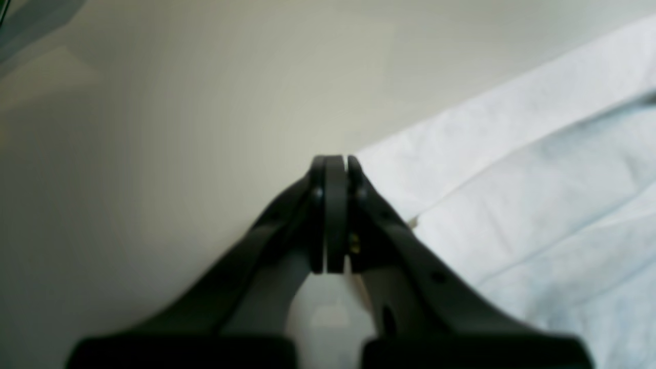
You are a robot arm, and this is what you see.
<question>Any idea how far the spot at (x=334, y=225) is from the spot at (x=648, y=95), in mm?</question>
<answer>About 196 millimetres.</answer>
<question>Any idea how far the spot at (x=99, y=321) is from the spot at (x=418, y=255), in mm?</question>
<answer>About 307 millimetres.</answer>
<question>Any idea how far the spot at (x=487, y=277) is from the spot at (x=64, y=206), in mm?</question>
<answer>About 377 millimetres.</answer>
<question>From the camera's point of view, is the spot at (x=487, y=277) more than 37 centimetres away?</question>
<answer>No</answer>
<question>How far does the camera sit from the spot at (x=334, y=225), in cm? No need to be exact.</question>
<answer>About 10 centimetres.</answer>
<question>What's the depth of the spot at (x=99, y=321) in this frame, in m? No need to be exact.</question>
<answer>Somewhere near 0.25 metres.</answer>
